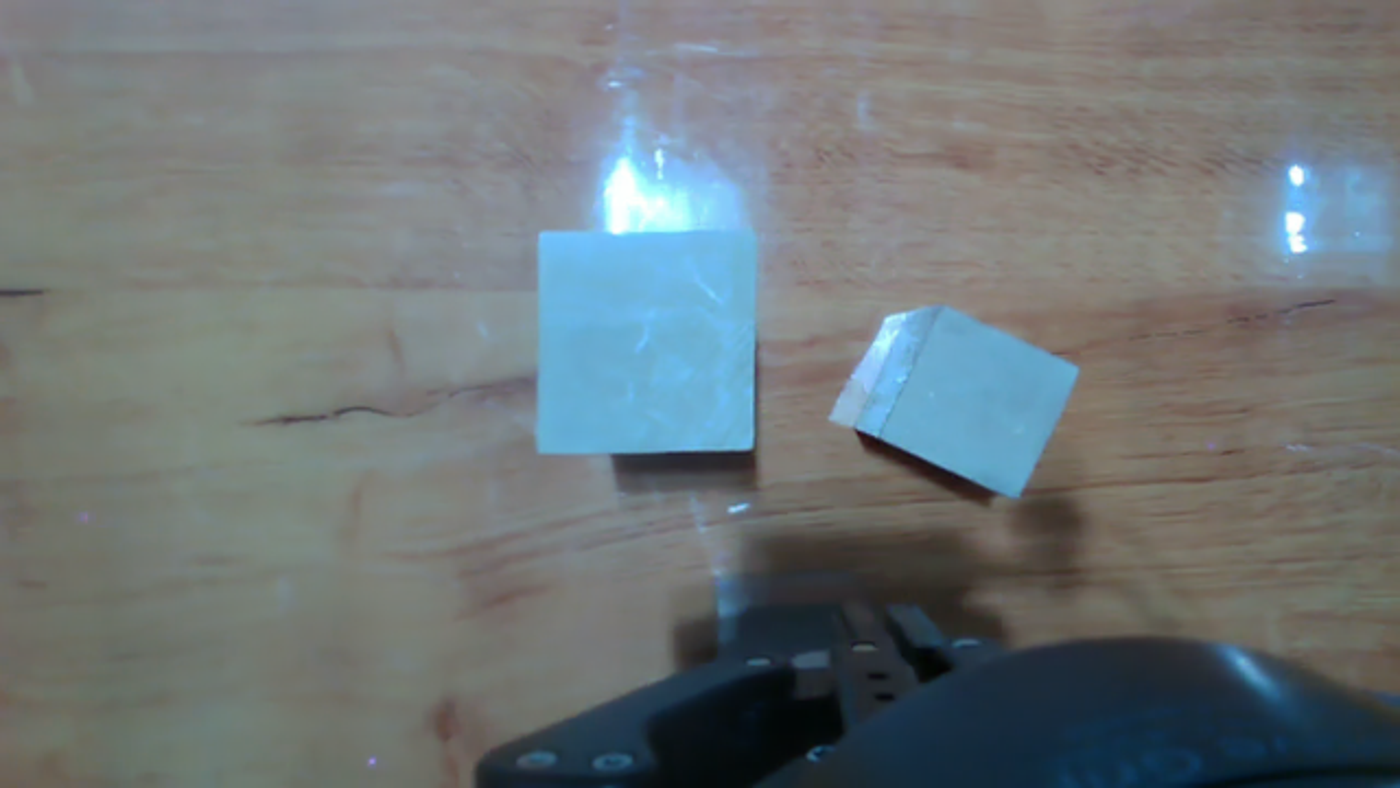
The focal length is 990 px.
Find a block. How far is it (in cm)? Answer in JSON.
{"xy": [648, 294], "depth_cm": 25.9}
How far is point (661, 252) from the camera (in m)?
0.258
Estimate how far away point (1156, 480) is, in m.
0.442
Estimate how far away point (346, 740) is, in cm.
44.0
